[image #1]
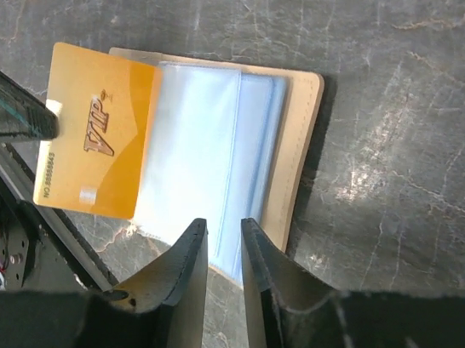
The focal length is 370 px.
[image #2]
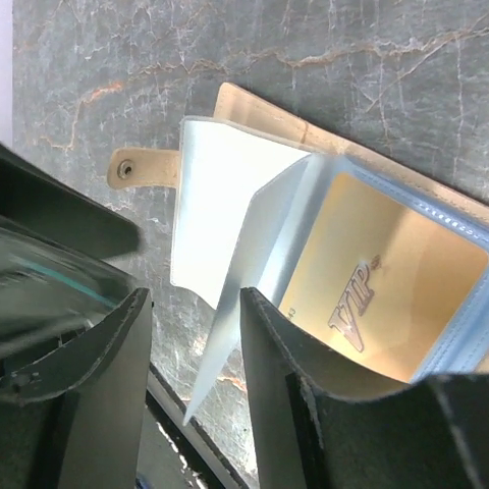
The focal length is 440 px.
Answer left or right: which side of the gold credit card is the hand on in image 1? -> Right
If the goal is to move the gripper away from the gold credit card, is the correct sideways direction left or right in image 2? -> Left
